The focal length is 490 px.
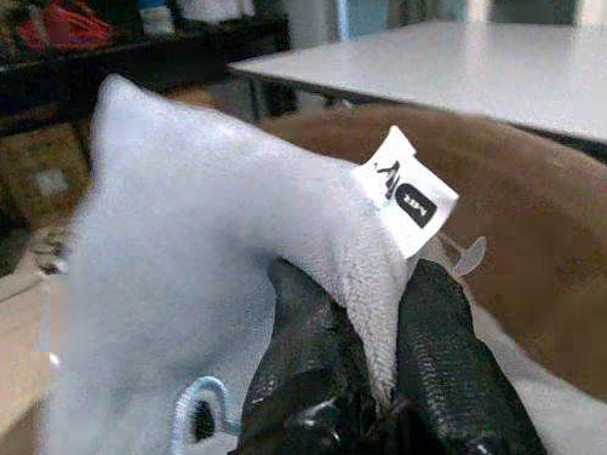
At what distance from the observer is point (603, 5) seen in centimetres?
100.0

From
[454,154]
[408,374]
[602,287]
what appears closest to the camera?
[408,374]

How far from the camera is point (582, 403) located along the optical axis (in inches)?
3.05

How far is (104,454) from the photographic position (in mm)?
113

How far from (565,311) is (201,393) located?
0.349 meters

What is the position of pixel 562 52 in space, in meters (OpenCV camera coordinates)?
(0.471, -0.318, 0.875)

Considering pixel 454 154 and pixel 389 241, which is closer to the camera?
pixel 389 241

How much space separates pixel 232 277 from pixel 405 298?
4.7cm

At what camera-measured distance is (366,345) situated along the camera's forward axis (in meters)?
0.063

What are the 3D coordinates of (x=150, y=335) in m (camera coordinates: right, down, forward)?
(-0.036, 0.026, 0.117)

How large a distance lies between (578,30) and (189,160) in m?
1.171

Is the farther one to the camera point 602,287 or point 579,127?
point 579,127

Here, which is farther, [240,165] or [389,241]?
[240,165]

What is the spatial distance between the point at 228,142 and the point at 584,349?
34.2 centimetres

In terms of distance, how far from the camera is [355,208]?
0.252ft

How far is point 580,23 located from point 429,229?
1219 millimetres

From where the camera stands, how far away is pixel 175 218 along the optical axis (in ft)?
0.370

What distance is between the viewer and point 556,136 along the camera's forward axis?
0.534 meters

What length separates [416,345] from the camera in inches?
2.40

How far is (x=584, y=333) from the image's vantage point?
0.354 m

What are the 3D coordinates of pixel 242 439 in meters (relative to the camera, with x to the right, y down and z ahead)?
(-0.007, 0.026, 0.061)

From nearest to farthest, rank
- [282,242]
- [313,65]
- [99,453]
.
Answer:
[282,242]
[99,453]
[313,65]
